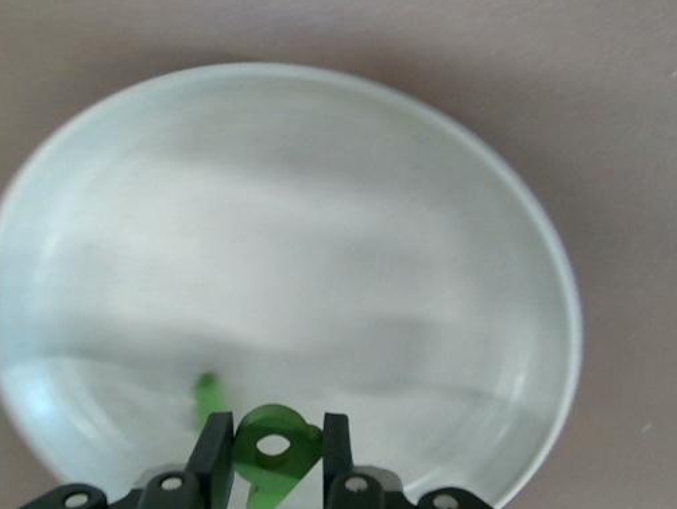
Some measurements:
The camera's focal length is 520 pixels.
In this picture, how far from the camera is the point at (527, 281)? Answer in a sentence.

The point at (527, 281) appears at a camera distance of 16.6cm.

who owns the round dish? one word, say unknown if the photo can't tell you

Unknown

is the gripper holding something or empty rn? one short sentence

It's holding a green piece between its jaws.

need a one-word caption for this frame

Gripping

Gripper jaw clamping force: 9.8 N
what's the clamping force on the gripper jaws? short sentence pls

The gripper jaws' clamping force is 9.8 N.

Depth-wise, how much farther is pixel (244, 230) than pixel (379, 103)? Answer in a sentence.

Behind pixel (379, 103), at a greater camera distance, sits pixel (244, 230), by 3.3cm.

